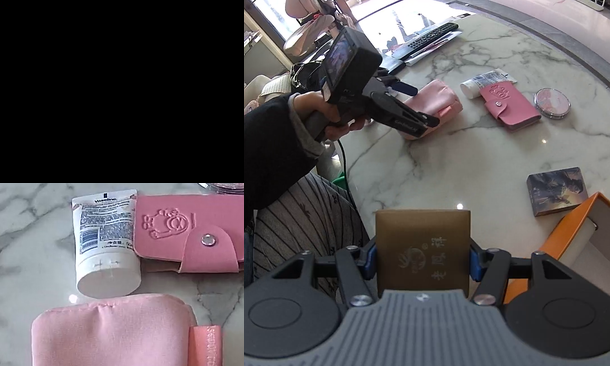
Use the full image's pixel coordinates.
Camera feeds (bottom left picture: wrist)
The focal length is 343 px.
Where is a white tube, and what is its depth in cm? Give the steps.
Pixel: (106, 241)
Edges: (75, 246), (133, 243)
Size in pixels = √((133 - 75)² + (246 - 243)²) = 58 px
Actual size ≈ 4.0 cm
Depth = focal length · actual size / size in pixels = 343 · 4.0 / 58 = 23.7 cm
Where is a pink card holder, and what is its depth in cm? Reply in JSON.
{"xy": [207, 234], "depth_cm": 21.9}
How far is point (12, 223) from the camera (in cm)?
27.9
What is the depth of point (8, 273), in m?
0.250
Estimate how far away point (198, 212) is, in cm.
23.3
